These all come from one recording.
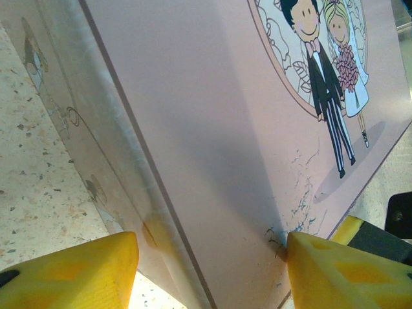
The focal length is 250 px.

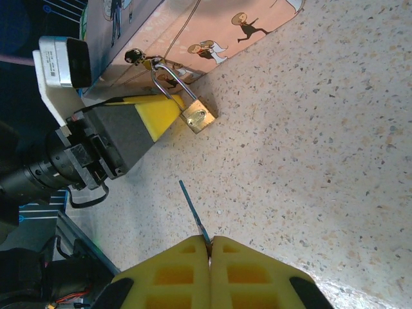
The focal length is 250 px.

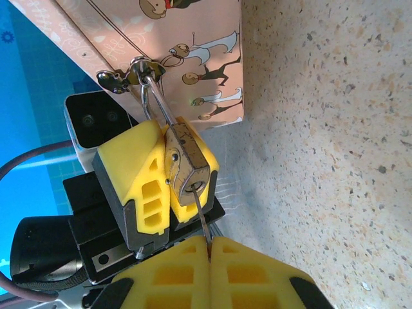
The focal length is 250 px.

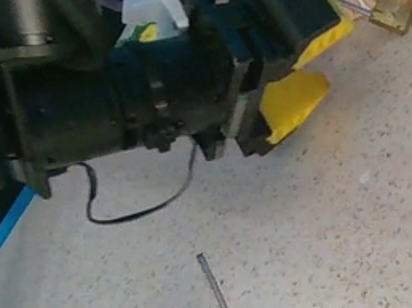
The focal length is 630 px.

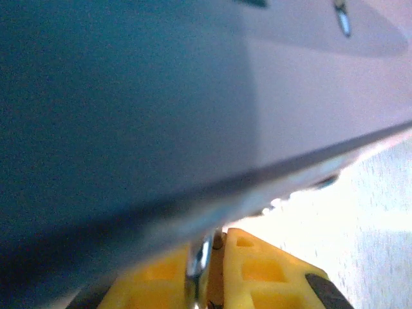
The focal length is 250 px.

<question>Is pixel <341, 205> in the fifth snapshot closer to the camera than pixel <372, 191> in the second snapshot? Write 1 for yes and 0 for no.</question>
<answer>0</answer>
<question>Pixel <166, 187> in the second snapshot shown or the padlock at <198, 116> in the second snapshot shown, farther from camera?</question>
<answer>Pixel <166, 187> in the second snapshot shown</answer>
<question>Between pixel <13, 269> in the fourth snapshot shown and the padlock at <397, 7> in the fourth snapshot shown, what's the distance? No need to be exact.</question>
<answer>0.46 m</answer>
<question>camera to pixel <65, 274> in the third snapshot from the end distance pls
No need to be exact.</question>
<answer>0.20 m</answer>
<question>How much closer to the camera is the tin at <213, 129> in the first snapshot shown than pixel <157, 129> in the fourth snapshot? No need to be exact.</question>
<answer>0.26 m</answer>
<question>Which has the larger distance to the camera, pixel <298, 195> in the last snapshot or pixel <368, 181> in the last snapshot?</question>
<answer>Pixel <368, 181> in the last snapshot</answer>
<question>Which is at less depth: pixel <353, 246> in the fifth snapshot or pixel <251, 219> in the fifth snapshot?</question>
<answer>Pixel <251, 219> in the fifth snapshot</answer>
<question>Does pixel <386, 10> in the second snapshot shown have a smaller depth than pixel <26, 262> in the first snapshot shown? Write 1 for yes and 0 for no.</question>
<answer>0</answer>
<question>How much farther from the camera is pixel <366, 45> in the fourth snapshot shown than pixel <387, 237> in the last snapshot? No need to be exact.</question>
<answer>0.19 m</answer>
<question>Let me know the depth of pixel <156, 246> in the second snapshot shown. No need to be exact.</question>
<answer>0.30 m</answer>
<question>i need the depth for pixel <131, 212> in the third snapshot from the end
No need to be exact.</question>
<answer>0.12 m</answer>
